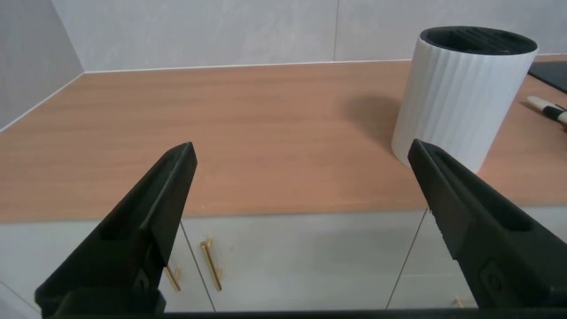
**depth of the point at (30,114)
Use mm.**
684 millimetres

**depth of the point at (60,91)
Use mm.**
793 millimetres

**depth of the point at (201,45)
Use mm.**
873 millimetres

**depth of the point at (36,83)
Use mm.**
735 millimetres

